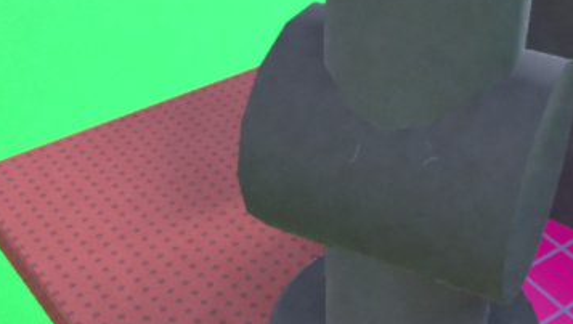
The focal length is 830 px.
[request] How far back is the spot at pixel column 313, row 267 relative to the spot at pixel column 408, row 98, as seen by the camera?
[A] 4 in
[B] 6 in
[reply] B
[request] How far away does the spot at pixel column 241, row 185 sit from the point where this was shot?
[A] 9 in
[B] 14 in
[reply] B
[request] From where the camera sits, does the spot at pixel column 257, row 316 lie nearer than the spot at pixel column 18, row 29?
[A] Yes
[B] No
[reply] A
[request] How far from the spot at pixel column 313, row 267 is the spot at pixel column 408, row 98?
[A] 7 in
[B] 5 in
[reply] A
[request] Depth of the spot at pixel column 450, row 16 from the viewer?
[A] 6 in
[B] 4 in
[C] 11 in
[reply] C
